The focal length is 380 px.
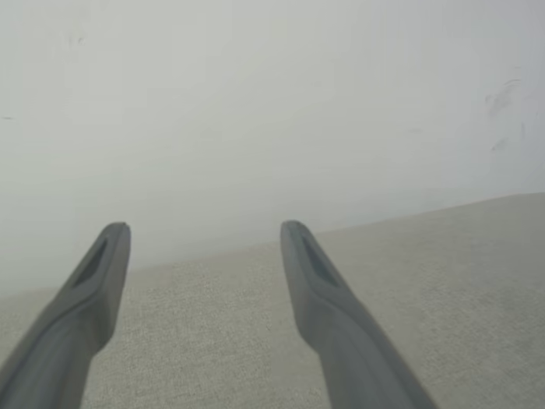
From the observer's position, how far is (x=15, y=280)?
538 mm

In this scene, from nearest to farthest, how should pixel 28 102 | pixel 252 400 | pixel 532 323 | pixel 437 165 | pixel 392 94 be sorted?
pixel 252 400 → pixel 532 323 → pixel 28 102 → pixel 392 94 → pixel 437 165

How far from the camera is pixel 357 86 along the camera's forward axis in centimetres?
63.4

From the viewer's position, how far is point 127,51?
1.603 feet

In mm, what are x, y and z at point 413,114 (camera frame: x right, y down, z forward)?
(240, -155, 694)

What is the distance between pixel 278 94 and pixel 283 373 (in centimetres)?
42.6

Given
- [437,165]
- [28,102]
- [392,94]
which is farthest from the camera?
[437,165]

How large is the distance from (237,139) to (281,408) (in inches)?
16.39

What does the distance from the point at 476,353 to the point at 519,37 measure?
650 millimetres

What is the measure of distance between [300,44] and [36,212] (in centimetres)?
46.0

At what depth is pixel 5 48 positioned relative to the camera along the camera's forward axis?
0.43 meters

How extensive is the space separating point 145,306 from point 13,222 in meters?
0.31

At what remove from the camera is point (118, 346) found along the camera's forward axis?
0.974ft

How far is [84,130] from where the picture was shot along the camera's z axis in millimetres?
501

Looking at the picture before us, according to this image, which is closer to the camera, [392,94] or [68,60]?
[68,60]

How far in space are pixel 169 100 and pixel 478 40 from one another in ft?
1.75

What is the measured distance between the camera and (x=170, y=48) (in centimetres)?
50.8

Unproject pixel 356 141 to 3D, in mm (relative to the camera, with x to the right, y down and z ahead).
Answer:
(140, -107, 670)

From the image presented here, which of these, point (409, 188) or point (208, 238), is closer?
point (208, 238)

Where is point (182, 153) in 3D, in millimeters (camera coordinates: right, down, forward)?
(-135, -77, 564)

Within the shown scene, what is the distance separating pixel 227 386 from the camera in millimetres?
263

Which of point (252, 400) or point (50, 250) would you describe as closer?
point (252, 400)

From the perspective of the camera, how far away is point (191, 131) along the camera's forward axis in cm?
55.8
